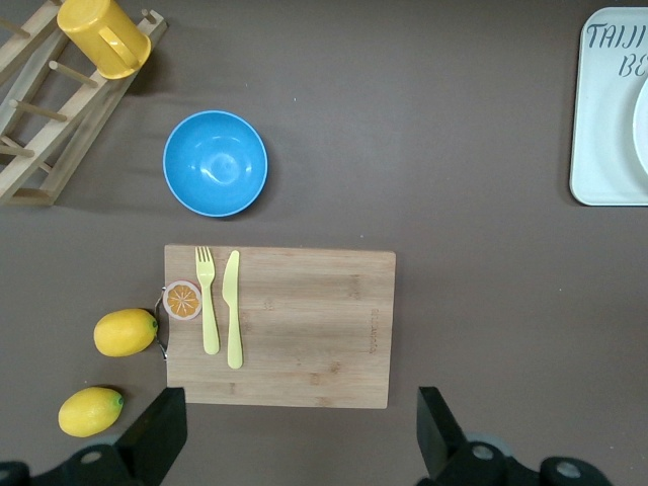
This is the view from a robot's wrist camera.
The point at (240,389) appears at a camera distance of 58.1 cm.
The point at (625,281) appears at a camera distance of 57.5 cm.
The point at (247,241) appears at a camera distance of 56.7 cm.
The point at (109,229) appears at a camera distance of 56.5 cm.
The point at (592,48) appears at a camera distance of 53.8 cm.
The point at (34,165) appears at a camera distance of 47.2 cm.
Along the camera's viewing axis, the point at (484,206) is 56.3 cm out.
